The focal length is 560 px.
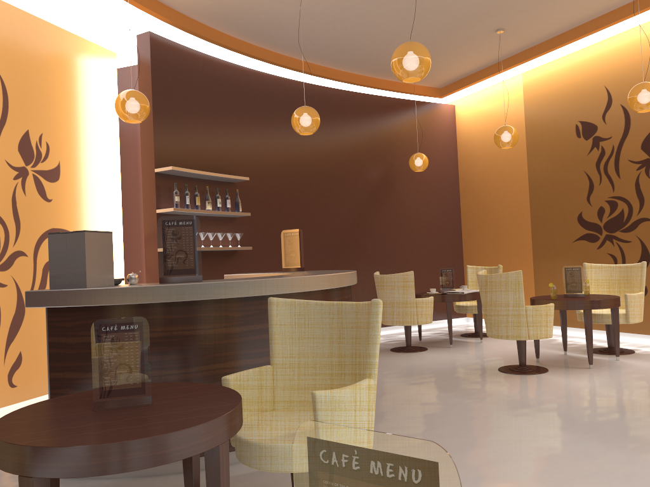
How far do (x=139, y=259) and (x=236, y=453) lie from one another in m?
5.11

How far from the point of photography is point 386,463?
0.58 metres

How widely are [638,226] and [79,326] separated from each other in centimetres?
647

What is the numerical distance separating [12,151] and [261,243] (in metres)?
3.14

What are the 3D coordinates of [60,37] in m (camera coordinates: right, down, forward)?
(-2.80, -2.18, 5.97)

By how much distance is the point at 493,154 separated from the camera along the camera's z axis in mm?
9050

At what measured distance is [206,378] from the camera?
10.8ft

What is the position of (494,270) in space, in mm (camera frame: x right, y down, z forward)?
(2502, 397, 8294)

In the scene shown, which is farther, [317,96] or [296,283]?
[317,96]

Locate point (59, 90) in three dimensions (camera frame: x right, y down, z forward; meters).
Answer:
(-2.79, -1.60, 5.91)

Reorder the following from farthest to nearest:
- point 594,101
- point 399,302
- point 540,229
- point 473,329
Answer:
point 473,329
point 540,229
point 594,101
point 399,302

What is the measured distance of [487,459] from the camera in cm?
326

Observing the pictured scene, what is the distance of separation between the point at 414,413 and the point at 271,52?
5.15m

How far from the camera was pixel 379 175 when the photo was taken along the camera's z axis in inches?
353

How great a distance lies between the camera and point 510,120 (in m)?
8.71

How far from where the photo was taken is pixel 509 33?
7.23 m

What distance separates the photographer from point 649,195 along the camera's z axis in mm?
6803

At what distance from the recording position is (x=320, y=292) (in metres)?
3.84

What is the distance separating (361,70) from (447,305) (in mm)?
3720

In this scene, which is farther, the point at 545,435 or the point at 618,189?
the point at 618,189

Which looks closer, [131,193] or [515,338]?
[515,338]

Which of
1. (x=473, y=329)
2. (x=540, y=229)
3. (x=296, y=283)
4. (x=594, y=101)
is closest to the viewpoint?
(x=296, y=283)

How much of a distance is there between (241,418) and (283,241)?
3531 millimetres
